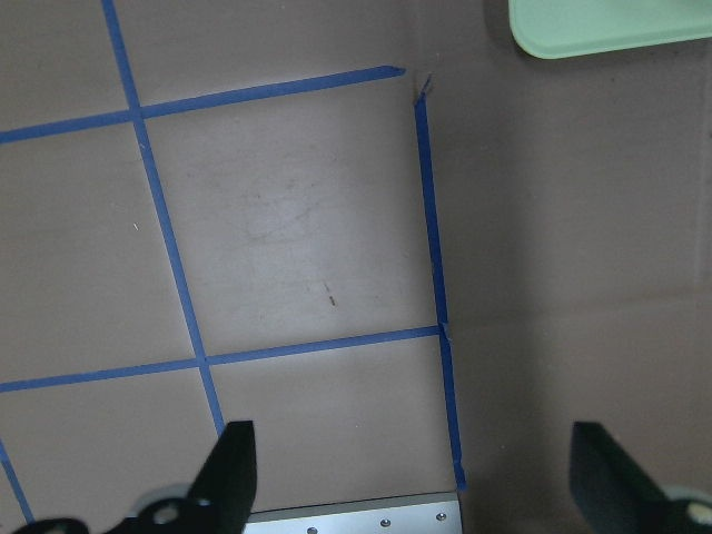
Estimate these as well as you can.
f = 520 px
> How far from the camera would you say the spot at 211,221 is in cm? Leave out the unit.
47.1
> How far apart, point to point, are the spot at 611,313 and the spot at 605,39 in cm? Leave out the unit.
24.6
> Estimate the camera's range to the spot at 253,488. (in cm) Leave out the unit.
12.8
> Checking: how far is the spot at 20,302 from my camera right now in cm? Leave out the unit.
49.8
